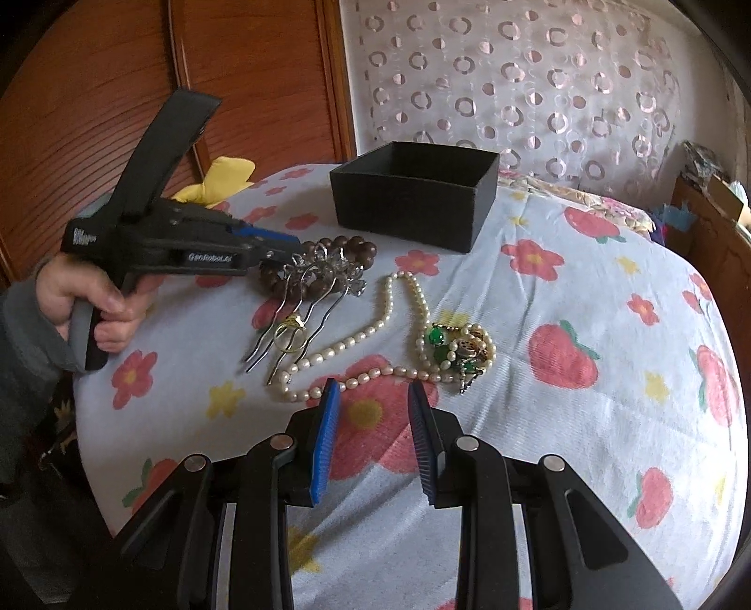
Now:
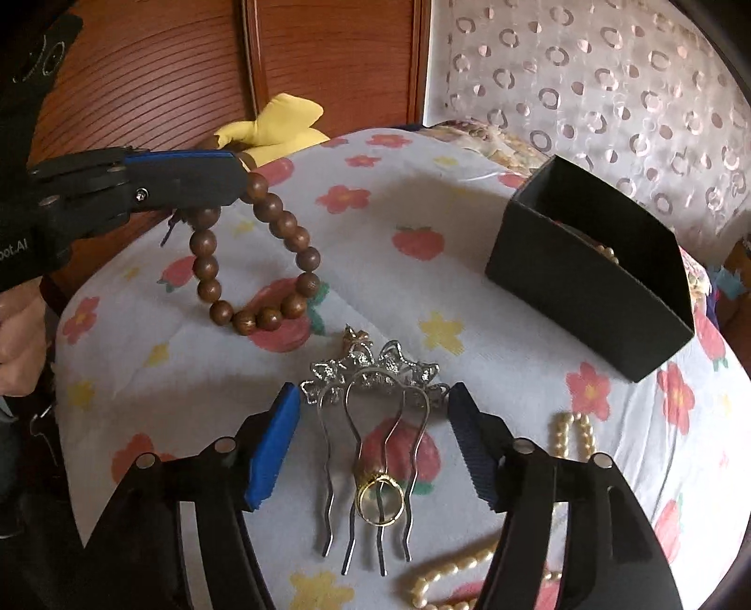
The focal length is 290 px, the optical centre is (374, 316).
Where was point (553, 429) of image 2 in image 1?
[380, 283]
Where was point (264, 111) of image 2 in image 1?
[208, 174]
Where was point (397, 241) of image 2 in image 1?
[288, 225]
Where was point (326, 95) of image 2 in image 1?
[260, 151]
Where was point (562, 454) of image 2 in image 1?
[387, 295]
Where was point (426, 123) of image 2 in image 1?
hidden
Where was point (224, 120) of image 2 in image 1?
[178, 187]
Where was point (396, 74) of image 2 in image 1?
[317, 120]
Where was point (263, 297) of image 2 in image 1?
hidden
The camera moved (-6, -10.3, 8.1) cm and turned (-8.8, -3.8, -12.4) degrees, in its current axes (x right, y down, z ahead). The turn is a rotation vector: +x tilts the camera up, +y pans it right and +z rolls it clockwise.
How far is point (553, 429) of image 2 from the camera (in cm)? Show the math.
In image 1: (380, 283)
Lens distortion: too large to triangulate
Depth ≈ 11.1 cm
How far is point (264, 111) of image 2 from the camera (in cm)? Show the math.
In image 1: (208, 174)
Lens distortion: too large to triangulate
Depth ≈ 43.9 cm
